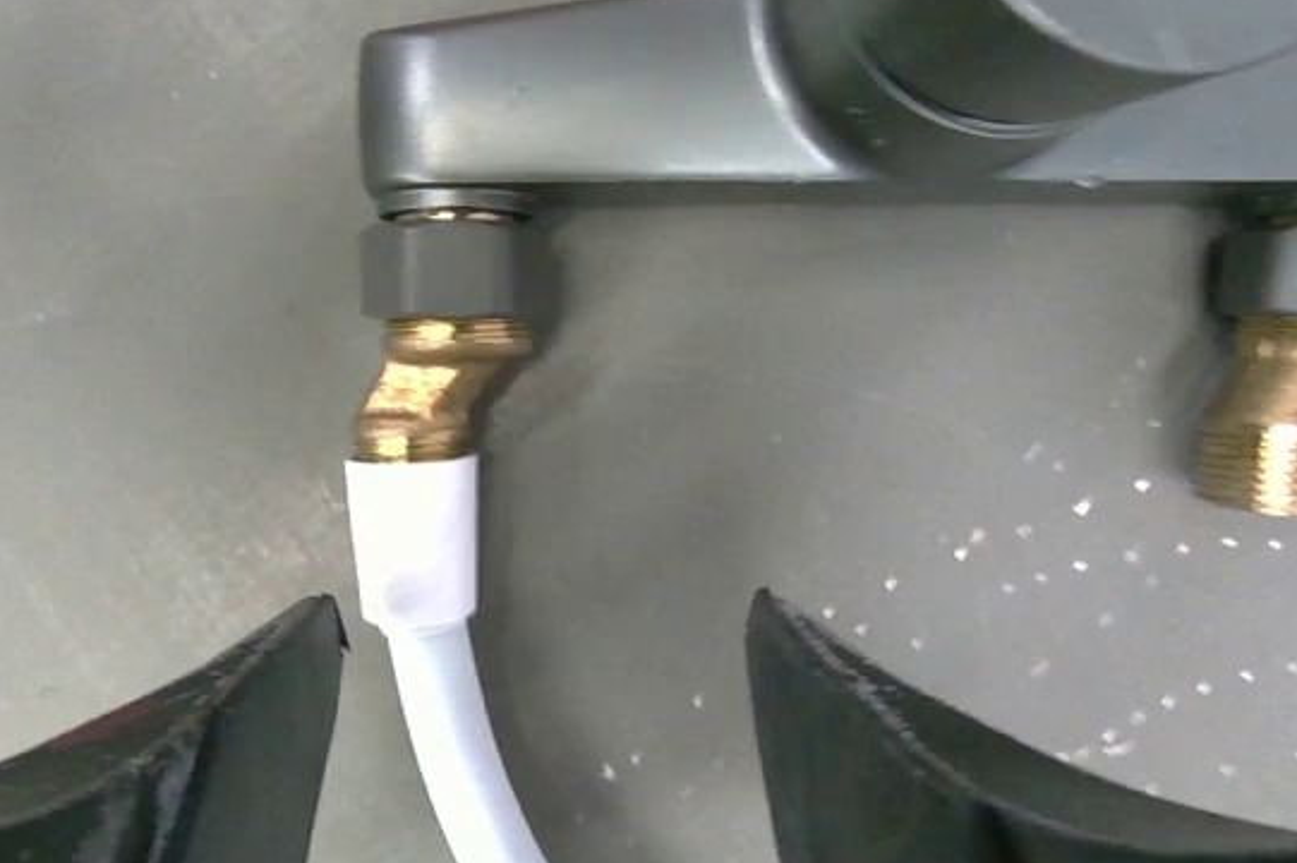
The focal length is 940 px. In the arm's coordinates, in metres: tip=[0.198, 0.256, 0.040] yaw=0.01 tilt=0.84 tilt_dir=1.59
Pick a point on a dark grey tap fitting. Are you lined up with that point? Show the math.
Dark grey tap fitting: pixel (763, 53)
Going straight down, the gripper lands at: (549, 594)
Gap right in the picture: about 0.031 m
Gap up in the picture: about 0.084 m
Picture right, in the arm's axes = (cos(yaw), sin(yaw)) = (cos(0.01), sin(0.01)) = (1.000, 0.010)
Picture up, in the arm's axes = (-sin(yaw), cos(yaw)) = (-0.010, 1.000)
Move = gap right * picture right + gap up * picture up = 0.031 * (1.000, 0.010) + 0.084 * (-0.010, 1.000) = (0.030, 0.084) m
Goal = tip + move = (0.198, 0.256) + (0.030, 0.084) = (0.228, 0.340) m
Distance to move = sqrt(0.030^2 + 0.084^2) = 0.089 m
Lined up (within 0.02 m)? 0.089 >= 0.02, so no
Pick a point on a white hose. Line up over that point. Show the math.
White hose: pixel (432, 701)
Going straight down, the gripper lands at: (549, 594)
Gap right in the picture: about -0.020 m
Gap up in the picture: about -0.018 m
Picture right, in the arm's axes = (cos(yaw), sin(yaw)) = (cos(0.01), sin(0.01)) = (1.000, 0.010)
Picture up, in the arm's axes = (-sin(yaw), cos(yaw)) = (-0.010, 1.000)
Move = gap right * picture right + gap up * picture up = -0.020 * (1.000, 0.010) + (-0.018) * (-0.010, 1.000) = (-0.020, -0.018) m
Goal = tip + move = (0.198, 0.256) + (-0.020, -0.018) = (0.178, 0.238) m
Distance to move = sqrt((-0.020)^2 + (-0.018)^2) = 0.027 m
Lined up to begin with (within 0.02 m)? 0.027 >= 0.02, so no
